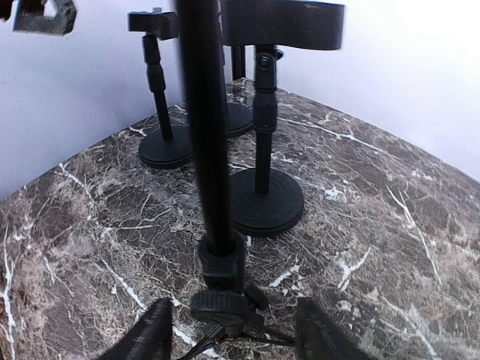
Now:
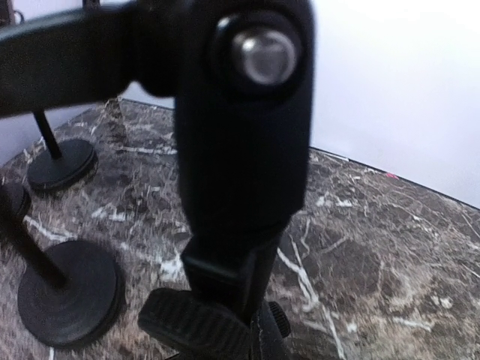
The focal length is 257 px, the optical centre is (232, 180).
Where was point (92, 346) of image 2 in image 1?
[283, 234]
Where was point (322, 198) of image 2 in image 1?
[414, 171]
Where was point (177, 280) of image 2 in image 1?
[336, 199]
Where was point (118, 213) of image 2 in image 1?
[286, 158]
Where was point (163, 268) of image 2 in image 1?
[326, 193]
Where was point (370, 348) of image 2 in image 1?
[443, 256]
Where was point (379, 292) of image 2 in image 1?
[448, 229]
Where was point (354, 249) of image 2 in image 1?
[433, 203]
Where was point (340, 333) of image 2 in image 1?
[427, 244]
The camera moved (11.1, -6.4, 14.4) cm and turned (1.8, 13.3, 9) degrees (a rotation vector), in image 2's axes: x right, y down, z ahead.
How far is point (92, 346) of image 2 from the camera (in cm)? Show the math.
In image 1: (283, 234)
Lens distortion: too large to triangulate
Estimated depth ≈ 15.2 cm
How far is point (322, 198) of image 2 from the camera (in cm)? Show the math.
In image 1: (414, 171)
Lens distortion: too large to triangulate
Estimated depth ≈ 27.8 cm
